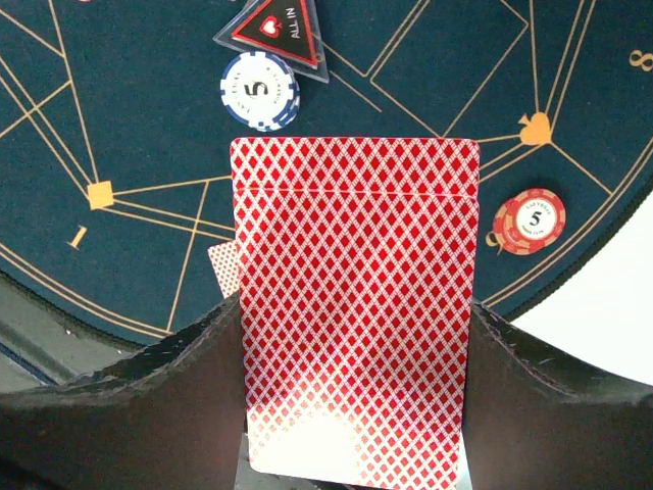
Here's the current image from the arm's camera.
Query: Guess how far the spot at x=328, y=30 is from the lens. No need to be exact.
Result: Looks like 27 centimeters.
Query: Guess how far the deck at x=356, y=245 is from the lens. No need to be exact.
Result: Looks like 11 centimeters.
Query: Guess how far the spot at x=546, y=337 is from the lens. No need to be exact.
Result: Looks like 31 centimeters.
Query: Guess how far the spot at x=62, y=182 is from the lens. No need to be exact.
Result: Looks like 29 centimeters.
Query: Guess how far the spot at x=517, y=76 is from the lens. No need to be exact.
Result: Looks like 27 centimeters.
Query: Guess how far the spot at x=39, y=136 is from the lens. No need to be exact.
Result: Looks like 29 centimeters.
